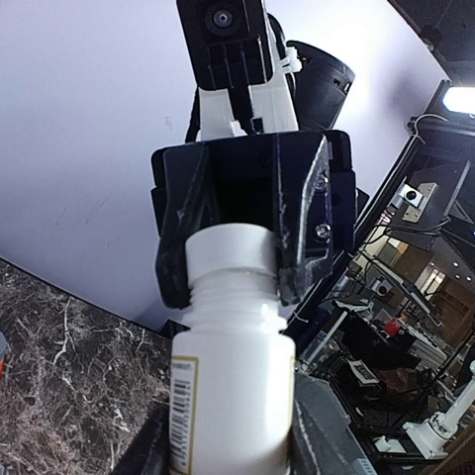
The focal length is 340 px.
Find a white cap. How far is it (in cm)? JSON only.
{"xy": [237, 244], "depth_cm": 8.9}
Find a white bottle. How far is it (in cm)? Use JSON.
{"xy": [232, 361], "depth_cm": 7.7}
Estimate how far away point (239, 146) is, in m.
0.15
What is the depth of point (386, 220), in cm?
80.2
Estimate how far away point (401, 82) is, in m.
0.68
